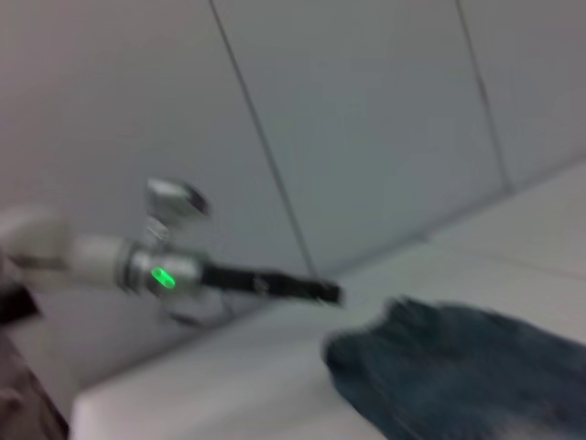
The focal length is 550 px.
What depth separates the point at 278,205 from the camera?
90.6cm

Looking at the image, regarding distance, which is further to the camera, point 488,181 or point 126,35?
point 488,181

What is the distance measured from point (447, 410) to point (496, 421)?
45mm

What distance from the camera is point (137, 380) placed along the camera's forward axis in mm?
801

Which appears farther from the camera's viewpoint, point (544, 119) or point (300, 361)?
point (544, 119)

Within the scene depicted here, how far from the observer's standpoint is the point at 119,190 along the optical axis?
824 mm

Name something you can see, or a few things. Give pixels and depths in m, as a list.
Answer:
- shorts (458, 368): 0.533 m

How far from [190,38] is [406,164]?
16.17 inches

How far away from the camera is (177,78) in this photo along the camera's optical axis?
0.825 m

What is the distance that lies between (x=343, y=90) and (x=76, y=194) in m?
0.442

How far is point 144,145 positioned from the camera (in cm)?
82.4

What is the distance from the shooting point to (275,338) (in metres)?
0.771

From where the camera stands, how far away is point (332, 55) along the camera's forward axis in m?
0.890

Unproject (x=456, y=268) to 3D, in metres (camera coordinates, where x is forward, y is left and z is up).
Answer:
(0.782, -0.222, -0.066)

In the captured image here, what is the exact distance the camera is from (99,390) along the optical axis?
0.818m

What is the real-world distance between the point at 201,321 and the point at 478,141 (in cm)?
57.4

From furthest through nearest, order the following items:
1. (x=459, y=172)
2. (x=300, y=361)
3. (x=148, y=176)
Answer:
(x=459, y=172) → (x=148, y=176) → (x=300, y=361)

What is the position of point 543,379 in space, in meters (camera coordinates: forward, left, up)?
(0.476, -0.208, -0.134)
